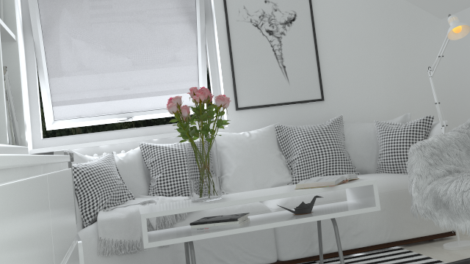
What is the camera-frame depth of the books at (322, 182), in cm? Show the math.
Edges: (296, 184), (358, 177)
True size across the view ≈ 33.5 cm
Apparent size = √((358 − 296)² + (184 − 177)²) = 62 px
Focal length ≈ 650 px
Distance from the camera = focal length × true size ÷ apparent size = 650 × 33.5 ÷ 62 = 351.2 cm
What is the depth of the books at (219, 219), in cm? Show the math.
Edges: (190, 223), (248, 217)
True size across the view ≈ 30.2 cm
Apparent size = √((248 − 190)² + (223 − 217)²) = 58 px
Distance from the camera = focal length × true size ÷ apparent size = 650 × 30.2 ÷ 58 = 338.4 cm
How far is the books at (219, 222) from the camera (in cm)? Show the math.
Edges: (190, 224), (248, 219)
True size across the view ≈ 30.5 cm
Apparent size = √((248 − 190)² + (224 − 219)²) = 58 px
Distance from the camera = focal length × true size ÷ apparent size = 650 × 30.5 ÷ 58 = 341.8 cm
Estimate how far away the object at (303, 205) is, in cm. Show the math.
Edges: (282, 208), (322, 197)
True size across the view ≈ 22.4 cm
Apparent size = √((322 − 282)² + (208 − 197)²) = 41 px
Distance from the camera = focal length × true size ÷ apparent size = 650 × 22.4 ÷ 41 = 355.1 cm
